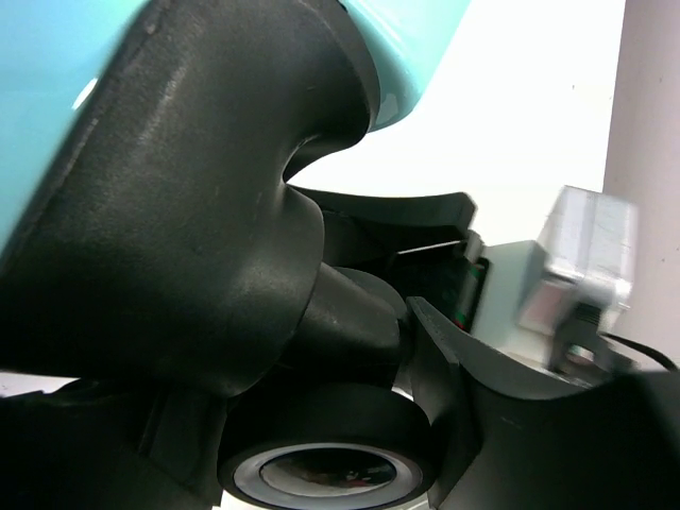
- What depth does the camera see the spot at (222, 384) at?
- 3 inches.
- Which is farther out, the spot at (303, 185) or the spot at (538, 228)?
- The spot at (538, 228).
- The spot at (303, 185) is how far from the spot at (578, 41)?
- 16 inches.
